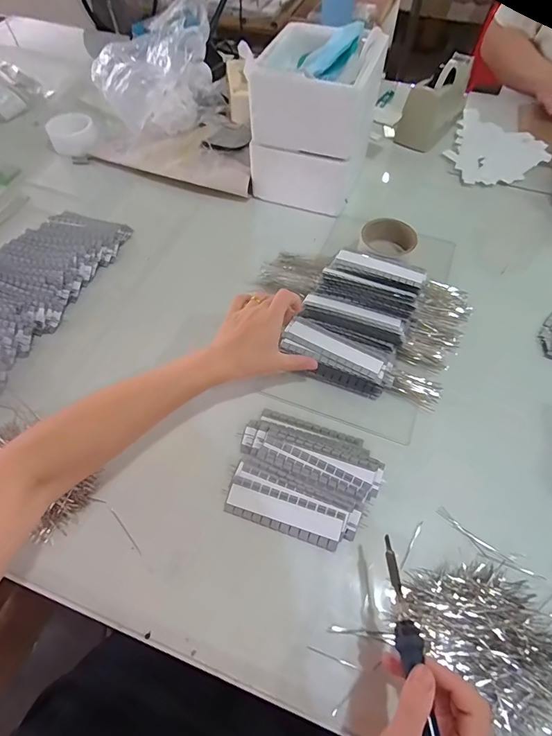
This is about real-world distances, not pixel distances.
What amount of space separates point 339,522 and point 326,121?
56.4 centimetres

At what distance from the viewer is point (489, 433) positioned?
49.5 cm

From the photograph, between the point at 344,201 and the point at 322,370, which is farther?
the point at 344,201

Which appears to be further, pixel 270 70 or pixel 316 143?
pixel 316 143

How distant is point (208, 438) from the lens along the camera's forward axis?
0.49 metres

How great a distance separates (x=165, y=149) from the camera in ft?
2.68

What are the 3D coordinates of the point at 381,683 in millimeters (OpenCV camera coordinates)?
(95, 285, 361)

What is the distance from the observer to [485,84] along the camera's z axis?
122.6cm

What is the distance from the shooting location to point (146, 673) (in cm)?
48.9

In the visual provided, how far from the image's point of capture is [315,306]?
53.2 centimetres

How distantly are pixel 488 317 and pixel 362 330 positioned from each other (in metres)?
0.20

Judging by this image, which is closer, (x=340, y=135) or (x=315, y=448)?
(x=315, y=448)

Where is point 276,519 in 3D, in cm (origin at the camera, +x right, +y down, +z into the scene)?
(0.0, 16.3, 43.1)

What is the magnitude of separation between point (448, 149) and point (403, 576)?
0.82m

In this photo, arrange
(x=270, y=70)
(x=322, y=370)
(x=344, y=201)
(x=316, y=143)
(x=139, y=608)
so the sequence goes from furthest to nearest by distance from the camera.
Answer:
1. (x=344, y=201)
2. (x=316, y=143)
3. (x=270, y=70)
4. (x=322, y=370)
5. (x=139, y=608)

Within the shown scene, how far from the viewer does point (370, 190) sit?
2.430ft

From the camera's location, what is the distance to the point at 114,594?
1.301 feet

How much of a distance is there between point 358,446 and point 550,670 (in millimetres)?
264

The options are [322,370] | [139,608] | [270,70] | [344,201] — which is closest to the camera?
[139,608]

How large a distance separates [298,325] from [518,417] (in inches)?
11.89

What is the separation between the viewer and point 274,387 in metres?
0.52

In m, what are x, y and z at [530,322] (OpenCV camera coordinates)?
(0.371, -0.066, 0.583)

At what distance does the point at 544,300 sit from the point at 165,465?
600 mm
